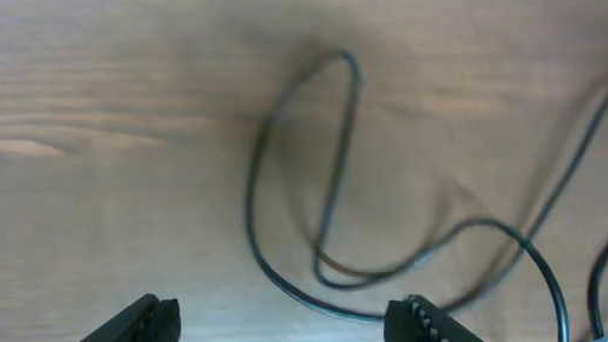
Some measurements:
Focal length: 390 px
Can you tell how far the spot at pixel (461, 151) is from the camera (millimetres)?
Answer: 292 millimetres
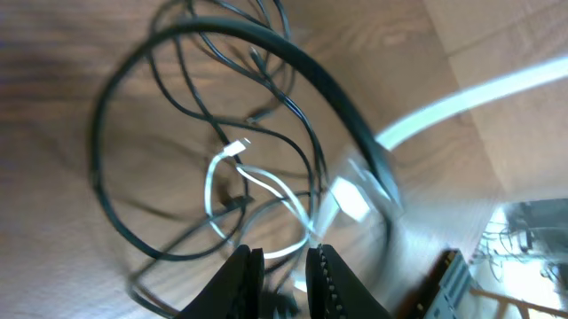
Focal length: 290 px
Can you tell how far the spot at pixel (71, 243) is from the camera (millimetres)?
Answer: 209 millimetres
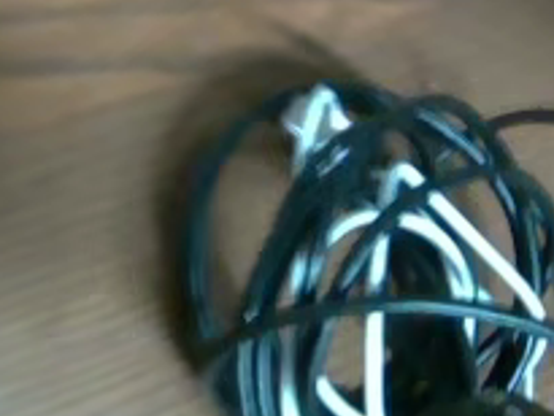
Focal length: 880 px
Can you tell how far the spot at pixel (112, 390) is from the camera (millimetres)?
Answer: 244 millimetres
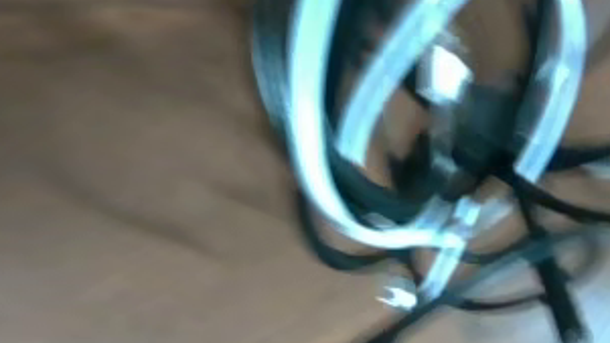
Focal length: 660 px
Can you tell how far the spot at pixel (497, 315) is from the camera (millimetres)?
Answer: 387 millimetres
